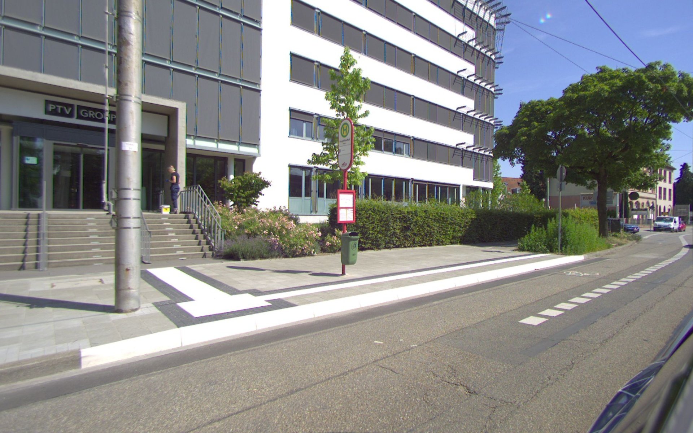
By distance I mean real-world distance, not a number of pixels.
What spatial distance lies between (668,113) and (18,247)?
30402 millimetres

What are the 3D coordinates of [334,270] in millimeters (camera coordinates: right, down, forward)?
(-192, 1372, 8830)

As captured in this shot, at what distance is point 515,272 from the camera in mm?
10049

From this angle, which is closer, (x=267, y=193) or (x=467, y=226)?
(x=467, y=226)

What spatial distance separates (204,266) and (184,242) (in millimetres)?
2487

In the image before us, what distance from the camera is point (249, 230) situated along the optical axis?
11194 mm

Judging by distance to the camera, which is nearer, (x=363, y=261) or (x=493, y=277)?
(x=493, y=277)

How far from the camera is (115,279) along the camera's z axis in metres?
7.12

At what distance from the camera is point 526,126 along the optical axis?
20156mm

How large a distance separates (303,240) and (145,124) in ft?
27.3

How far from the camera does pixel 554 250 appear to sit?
13659mm

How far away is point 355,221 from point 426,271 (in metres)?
4.57

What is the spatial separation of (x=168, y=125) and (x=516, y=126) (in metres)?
19.1

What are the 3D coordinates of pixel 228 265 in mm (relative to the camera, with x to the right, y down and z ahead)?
(-2894, 1311, 9149)

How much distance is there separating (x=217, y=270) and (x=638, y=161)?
26249mm

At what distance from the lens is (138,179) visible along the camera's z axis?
704 inches

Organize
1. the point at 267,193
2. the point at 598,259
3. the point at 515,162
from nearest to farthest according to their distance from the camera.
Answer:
the point at 598,259 < the point at 267,193 < the point at 515,162

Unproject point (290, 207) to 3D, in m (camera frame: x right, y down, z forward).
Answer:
(-2.92, -0.28, 20.50)

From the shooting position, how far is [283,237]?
36.8ft

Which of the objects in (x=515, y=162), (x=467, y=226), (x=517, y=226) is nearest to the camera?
(x=467, y=226)

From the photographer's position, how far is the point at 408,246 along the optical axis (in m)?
14.7

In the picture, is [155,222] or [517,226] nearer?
[155,222]

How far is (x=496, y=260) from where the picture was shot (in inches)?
439
